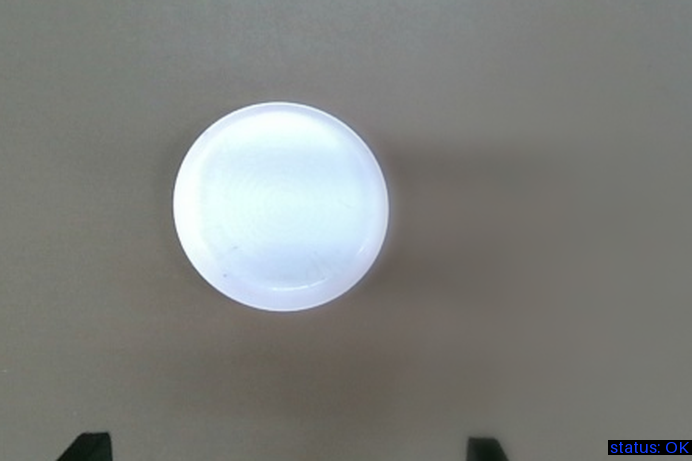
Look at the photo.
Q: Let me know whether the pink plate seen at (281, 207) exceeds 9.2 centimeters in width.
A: yes
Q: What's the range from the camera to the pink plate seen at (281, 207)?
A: 53.2 centimeters
